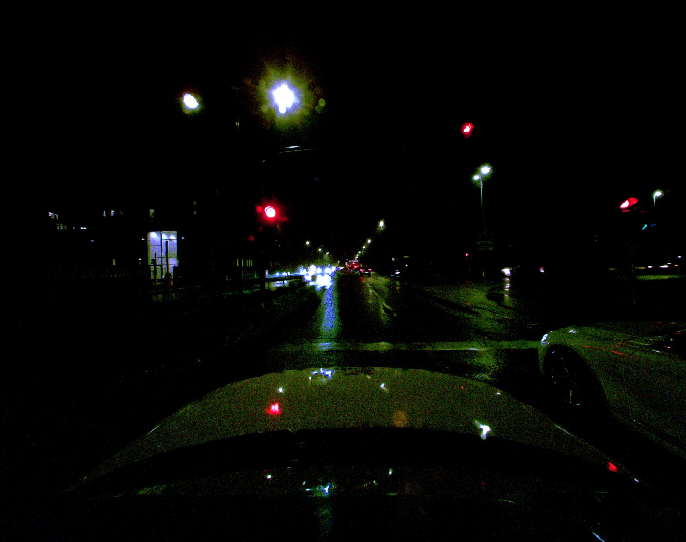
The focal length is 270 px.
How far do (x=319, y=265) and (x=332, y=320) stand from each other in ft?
114

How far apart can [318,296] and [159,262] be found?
76.6 feet

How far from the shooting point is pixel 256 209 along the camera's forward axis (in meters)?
8.80

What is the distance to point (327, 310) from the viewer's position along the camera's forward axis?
9.58m

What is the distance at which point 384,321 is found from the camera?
7542 millimetres

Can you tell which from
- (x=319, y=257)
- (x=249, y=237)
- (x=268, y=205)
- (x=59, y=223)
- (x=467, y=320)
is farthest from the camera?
(x=249, y=237)

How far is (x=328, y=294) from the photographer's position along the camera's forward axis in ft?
48.1

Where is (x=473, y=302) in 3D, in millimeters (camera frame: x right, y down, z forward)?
(5256, 1259, 10644)

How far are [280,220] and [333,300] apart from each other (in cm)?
497

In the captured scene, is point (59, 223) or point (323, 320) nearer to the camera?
point (59, 223)

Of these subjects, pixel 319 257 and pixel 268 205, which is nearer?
pixel 268 205

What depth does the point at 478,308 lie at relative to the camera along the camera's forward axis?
9226mm

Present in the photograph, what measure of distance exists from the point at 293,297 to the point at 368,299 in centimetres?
344

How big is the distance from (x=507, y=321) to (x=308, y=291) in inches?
377

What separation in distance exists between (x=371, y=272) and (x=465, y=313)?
3278 centimetres

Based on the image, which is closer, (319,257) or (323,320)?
(323,320)

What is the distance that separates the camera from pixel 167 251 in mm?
28902

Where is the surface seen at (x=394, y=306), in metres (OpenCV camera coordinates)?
(1.94, 1.34, 10.06)

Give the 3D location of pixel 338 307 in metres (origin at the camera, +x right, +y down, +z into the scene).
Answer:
(-0.16, 1.38, 10.12)

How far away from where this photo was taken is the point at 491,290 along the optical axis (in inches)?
594

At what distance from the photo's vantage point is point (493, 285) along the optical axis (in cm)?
1812

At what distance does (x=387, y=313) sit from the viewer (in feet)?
28.3

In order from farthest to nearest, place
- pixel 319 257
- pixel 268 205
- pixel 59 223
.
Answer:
pixel 319 257, pixel 268 205, pixel 59 223
